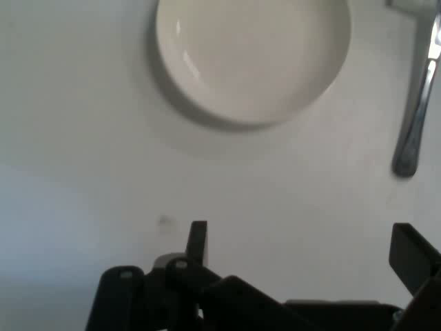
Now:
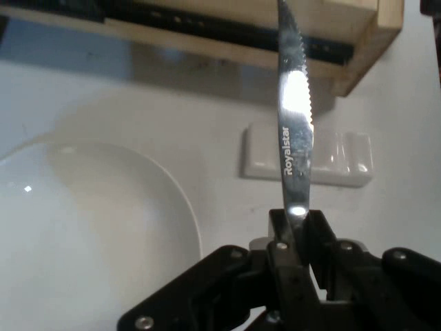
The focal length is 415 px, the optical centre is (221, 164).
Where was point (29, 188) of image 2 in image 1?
out of view
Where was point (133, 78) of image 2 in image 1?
out of view
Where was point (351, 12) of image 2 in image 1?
out of view
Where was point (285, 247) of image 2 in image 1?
on the gripper
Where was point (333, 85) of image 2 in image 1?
out of view
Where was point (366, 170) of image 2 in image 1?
out of view
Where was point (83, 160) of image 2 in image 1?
out of view
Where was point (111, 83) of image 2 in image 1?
out of view
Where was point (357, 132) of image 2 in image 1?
out of view
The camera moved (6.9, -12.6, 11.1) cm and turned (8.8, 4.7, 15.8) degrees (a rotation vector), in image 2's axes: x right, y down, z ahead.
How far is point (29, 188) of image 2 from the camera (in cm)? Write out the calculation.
In image 1: out of view, so can't triangulate
Depth ≈ 31.4 cm
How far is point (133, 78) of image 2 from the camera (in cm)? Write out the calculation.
In image 1: out of view, so can't triangulate
Depth ≈ 36.6 cm
